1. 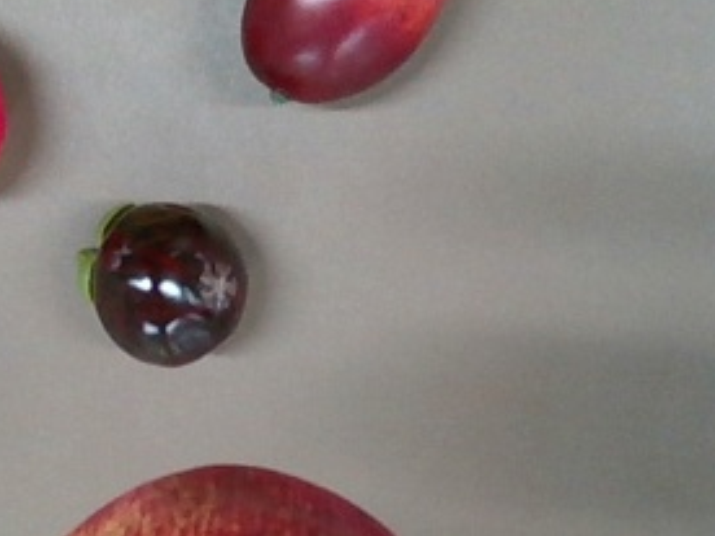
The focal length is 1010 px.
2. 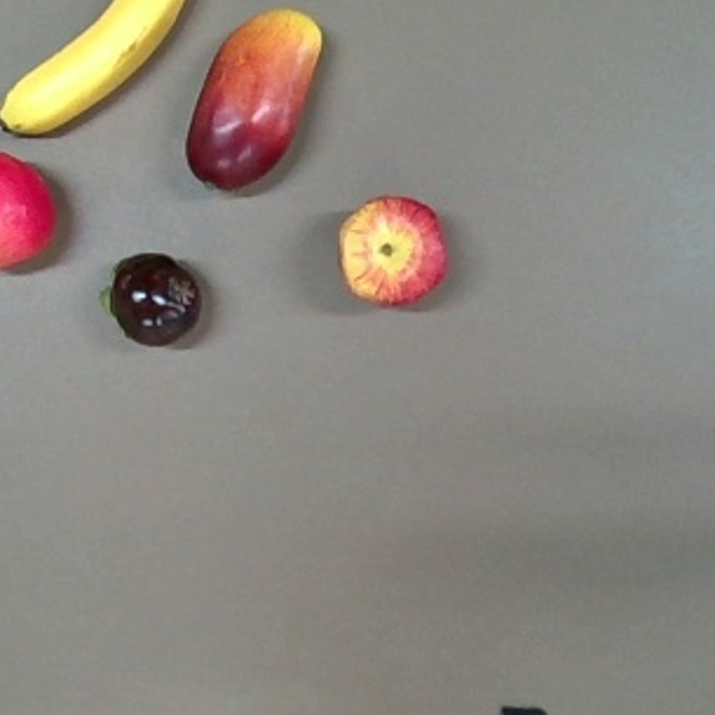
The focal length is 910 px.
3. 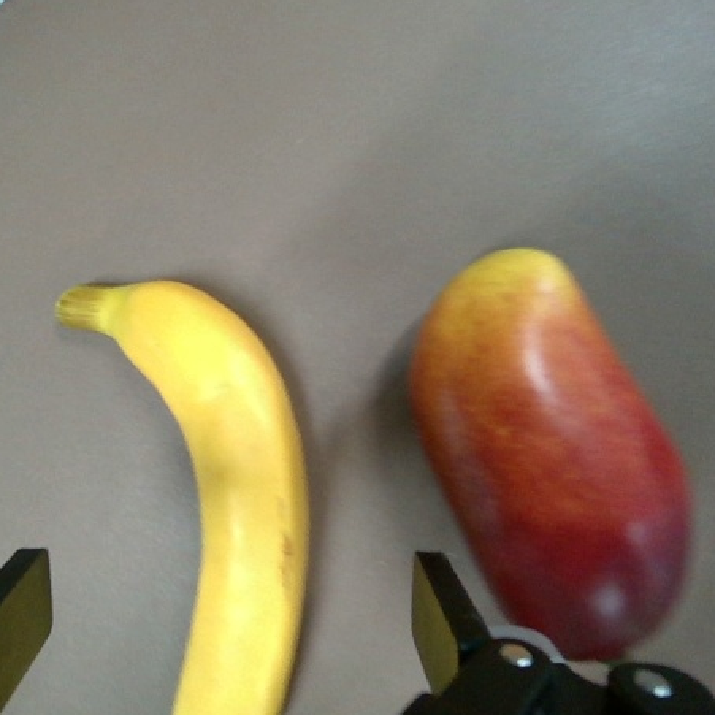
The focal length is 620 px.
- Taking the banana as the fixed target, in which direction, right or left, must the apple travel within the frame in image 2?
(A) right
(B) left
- B
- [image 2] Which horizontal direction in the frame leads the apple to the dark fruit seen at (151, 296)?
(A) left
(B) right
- A
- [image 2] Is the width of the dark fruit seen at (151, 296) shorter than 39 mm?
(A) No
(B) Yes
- A
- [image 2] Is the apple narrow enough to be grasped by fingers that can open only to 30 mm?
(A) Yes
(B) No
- B
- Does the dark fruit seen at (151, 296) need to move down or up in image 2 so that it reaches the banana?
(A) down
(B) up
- B
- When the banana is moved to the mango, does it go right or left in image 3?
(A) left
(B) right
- B
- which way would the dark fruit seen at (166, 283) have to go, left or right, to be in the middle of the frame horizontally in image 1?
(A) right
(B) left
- A
